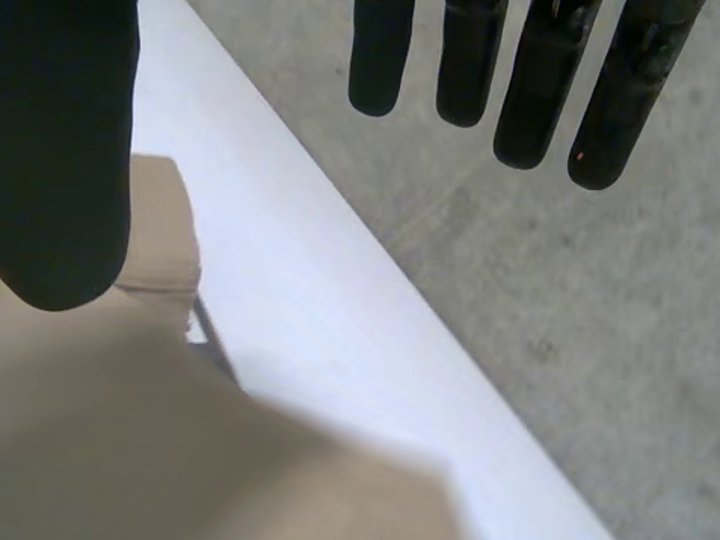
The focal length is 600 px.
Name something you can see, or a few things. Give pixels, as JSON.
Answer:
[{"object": "shorts", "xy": [126, 486]}]

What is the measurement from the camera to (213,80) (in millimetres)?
711

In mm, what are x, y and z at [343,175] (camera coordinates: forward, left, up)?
(750, 20, 119)

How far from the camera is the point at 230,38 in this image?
2.692ft

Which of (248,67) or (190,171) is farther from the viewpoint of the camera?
(248,67)

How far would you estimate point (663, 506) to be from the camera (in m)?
0.60

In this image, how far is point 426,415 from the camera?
0.51 metres

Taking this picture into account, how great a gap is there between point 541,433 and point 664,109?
364 millimetres

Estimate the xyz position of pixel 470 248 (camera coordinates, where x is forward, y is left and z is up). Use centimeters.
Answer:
(67.9, -12.6, 2.5)

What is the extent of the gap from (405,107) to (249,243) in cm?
30.2

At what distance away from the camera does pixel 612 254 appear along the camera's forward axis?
1.997ft

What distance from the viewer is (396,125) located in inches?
28.10

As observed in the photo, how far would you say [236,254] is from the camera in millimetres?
482

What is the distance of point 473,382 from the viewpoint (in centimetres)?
63.8

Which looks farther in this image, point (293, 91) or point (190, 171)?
point (293, 91)

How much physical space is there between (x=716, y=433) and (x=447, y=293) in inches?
12.06

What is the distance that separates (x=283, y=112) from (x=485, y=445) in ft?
1.60
